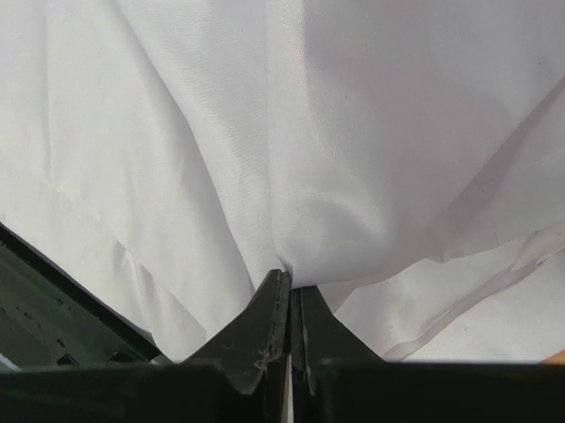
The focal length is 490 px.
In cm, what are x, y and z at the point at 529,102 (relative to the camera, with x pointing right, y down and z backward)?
(7.8, -3.4, -15.2)

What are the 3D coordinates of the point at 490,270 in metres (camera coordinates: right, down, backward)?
(0.082, 0.023, -0.189)

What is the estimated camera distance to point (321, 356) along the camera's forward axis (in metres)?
0.083

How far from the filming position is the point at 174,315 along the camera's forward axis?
29.4cm

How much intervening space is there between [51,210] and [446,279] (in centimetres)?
23.6

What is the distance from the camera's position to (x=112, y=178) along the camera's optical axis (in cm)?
26.7

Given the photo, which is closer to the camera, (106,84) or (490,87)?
(490,87)

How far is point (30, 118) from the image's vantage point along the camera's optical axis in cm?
27.9

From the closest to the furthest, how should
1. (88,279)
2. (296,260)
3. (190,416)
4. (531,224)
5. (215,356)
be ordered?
(190,416)
(215,356)
(296,260)
(531,224)
(88,279)

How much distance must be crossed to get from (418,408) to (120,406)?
0.065 ft

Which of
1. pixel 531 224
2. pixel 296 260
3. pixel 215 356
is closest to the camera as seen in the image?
pixel 215 356

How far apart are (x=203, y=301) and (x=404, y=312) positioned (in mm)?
110

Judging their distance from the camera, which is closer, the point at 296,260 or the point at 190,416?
the point at 190,416

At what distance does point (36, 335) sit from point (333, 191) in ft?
1.081

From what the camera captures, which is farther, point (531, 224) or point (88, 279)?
point (88, 279)

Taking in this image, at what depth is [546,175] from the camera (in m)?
0.168

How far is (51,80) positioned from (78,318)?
0.560 feet

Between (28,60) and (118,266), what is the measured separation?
12.4cm

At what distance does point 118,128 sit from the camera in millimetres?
253

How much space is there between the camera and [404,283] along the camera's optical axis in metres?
0.202

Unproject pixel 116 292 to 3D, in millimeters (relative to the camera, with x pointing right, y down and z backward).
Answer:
(-103, 51, -306)

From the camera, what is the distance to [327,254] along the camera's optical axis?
0.134 metres

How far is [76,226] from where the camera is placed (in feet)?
0.979
